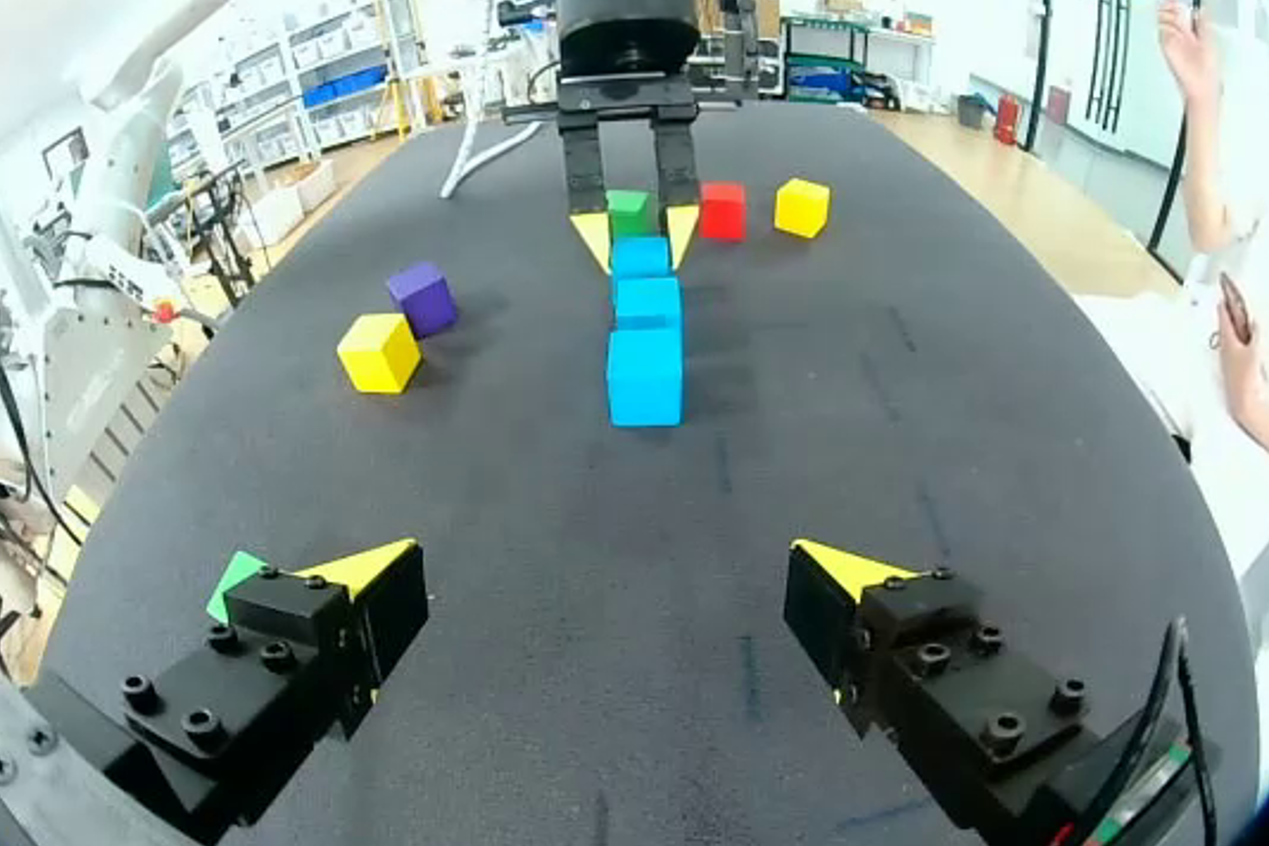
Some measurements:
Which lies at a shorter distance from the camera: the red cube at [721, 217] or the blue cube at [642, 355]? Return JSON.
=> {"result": "blue cube"}
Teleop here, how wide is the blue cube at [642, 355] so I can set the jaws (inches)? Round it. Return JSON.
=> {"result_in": 1}
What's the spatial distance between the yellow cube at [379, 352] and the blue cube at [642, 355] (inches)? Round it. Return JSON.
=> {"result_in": 5}
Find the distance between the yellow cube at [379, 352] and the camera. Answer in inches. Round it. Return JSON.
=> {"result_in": 9}
